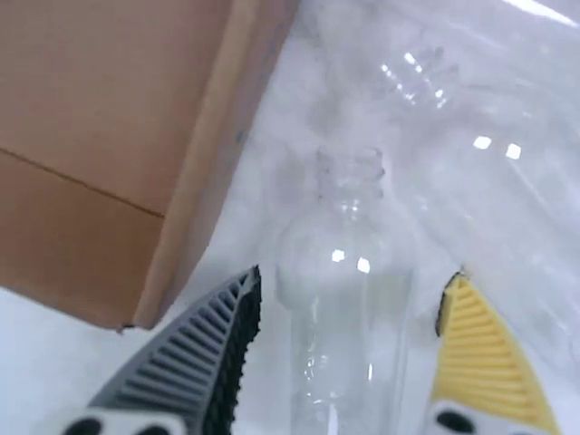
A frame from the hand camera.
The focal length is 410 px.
The picture puts the spot at pixel [298, 75] at a depth of 12.4 centimetres.
The spot at pixel [157, 118] lies at roughly 13.4 centimetres from the camera.
The spot at pixel [115, 202] is at a depth of 14.7 centimetres.
The distance between the lens and the spot at pixel [150, 159] is 14.0 centimetres.
The camera's distance to the spot at pixel [555, 252] comes out to 13.5 centimetres.
The camera's distance to the spot at pixel [441, 267] comes out to 14.2 centimetres.
